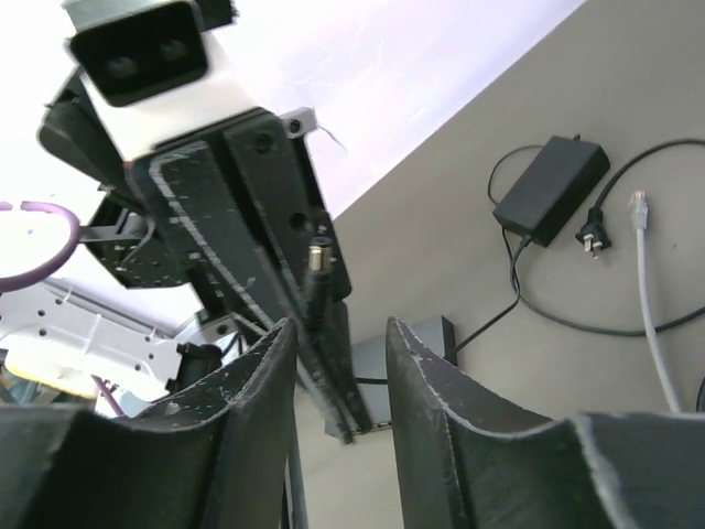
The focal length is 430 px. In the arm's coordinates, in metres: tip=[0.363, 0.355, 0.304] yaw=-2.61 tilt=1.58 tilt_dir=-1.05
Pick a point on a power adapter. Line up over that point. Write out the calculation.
Power adapter: at (568, 165)
Where the gripper would land: (578, 490)
Error right in the picture ≈ 0.094 m (as if seen from straight overhead; perspective puts the point's pixel left of the landing spot)
Error up in the picture ≈ 0.268 m
Picture right, in the arm's axes = (cos(yaw), sin(yaw)) = (cos(-2.61), sin(-2.61)) = (-0.862, -0.507)
Picture up, in the arm's axes = (-sin(yaw), cos(yaw)) = (0.507, -0.862)
Move = error right · picture right + error up · picture up = 0.094 · (-0.862, -0.507) + 0.268 · (0.507, -0.862) = (0.055, -0.279) m
Target = tip + move = (0.363, 0.355) + (0.055, -0.279) = (0.418, 0.076) m
Distance to move = √(0.055² + (-0.279)²) = 0.284 m
Lined up before moving (within 0.02 m)? 0.284 ≥ 0.02, so no
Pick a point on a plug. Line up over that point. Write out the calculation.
Plug: at (593, 237)
Where the gripper would land: (578, 490)
Error right in the picture ≈ 0.085 m
Error up in the picture ≈ 0.191 m
Picture right, in the arm's axes = (cos(yaw), sin(yaw)) = (cos(-2.61), sin(-2.61)) = (-0.862, -0.507)
Picture up, in the arm's axes = (-sin(yaw), cos(yaw)) = (0.507, -0.862)
Move = error right · picture right + error up · picture up = 0.085 · (-0.862, -0.507) + 0.191 · (0.507, -0.862) = (0.024, -0.208) m
Target = tip + move = (0.363, 0.355) + (0.024, -0.208) = (0.387, 0.147) m
Distance to move = √(0.024² + (-0.208)²) = 0.209 m
Lined up before moving (within 0.02 m)? 0.209 ≥ 0.02, so no
